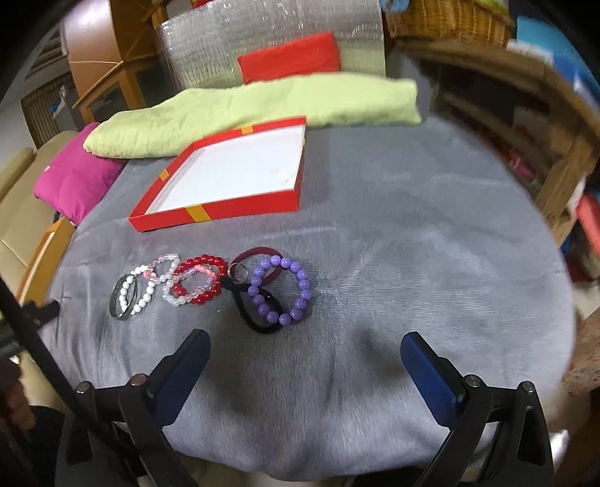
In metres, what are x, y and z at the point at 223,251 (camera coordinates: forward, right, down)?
(0.238, -0.087, -0.013)

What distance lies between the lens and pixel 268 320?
0.18 metres

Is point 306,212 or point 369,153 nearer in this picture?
point 306,212

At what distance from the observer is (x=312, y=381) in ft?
0.51

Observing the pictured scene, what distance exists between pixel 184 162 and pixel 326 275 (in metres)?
0.41

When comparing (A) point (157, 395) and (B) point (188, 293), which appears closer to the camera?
(A) point (157, 395)

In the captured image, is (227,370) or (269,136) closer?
(227,370)

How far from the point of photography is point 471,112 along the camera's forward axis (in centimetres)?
53.8

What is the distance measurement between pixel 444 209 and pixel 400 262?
11.2 centimetres

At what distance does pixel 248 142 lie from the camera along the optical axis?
0.41m

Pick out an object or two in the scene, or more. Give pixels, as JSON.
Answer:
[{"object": "black band", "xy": [255, 318]}, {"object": "red bracelet", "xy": [198, 279]}, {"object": "white bracelet", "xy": [137, 292]}, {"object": "purple bracelet", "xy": [281, 290]}]

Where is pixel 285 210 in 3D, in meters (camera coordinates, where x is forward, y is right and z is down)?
(0.259, -0.021, -0.062)

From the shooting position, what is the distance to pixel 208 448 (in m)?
0.13

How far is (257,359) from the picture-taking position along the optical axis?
17.0cm

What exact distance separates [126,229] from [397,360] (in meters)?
0.44

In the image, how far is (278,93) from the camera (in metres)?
0.43

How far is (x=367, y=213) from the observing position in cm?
24.5

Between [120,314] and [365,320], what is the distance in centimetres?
28.0
